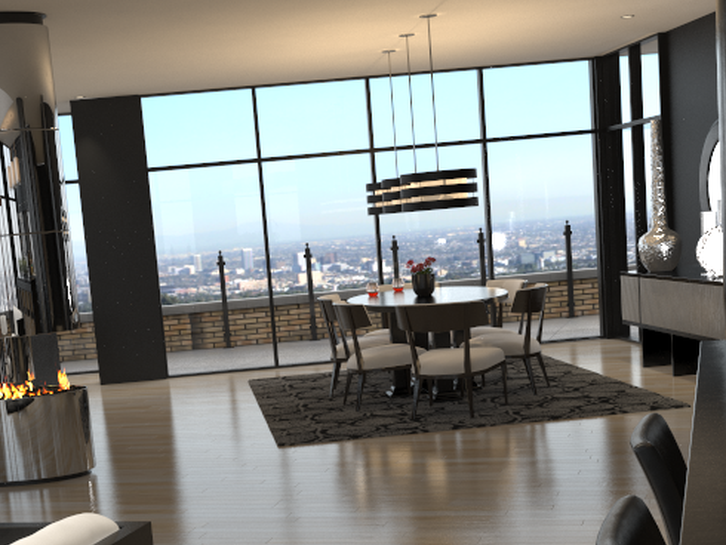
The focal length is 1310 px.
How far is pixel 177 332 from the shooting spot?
1286 centimetres

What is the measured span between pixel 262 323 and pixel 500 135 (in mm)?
2948

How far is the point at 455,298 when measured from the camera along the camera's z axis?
31.7 ft

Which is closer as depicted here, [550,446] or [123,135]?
[550,446]

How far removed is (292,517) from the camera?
6281mm

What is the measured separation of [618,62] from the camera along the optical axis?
42.2 ft

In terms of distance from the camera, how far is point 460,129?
13138 mm

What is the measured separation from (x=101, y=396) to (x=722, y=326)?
553 cm

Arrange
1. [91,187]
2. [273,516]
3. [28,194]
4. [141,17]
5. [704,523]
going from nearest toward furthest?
[704,523] < [273,516] < [28,194] < [141,17] < [91,187]

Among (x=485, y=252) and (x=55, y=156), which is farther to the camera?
(x=485, y=252)

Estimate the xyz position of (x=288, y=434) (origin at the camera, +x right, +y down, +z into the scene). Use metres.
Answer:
(-0.50, 1.09, 8.72)

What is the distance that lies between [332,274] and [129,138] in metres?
2.36

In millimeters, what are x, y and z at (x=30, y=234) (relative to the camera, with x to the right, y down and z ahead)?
(-1941, -223, 7608)

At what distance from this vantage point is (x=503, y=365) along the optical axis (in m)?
9.23

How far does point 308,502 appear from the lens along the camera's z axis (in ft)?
21.6

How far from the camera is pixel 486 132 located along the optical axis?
1317 centimetres

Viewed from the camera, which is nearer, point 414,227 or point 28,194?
point 28,194

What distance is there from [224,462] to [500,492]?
6.79 ft

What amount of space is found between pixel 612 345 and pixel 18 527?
10.1 m

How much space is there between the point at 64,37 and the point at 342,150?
4.63 meters

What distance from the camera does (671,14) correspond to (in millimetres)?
10585

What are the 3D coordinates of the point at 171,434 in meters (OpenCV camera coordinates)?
(-1.37, 1.15, 9.20)

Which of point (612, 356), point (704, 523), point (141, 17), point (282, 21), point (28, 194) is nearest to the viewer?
point (704, 523)
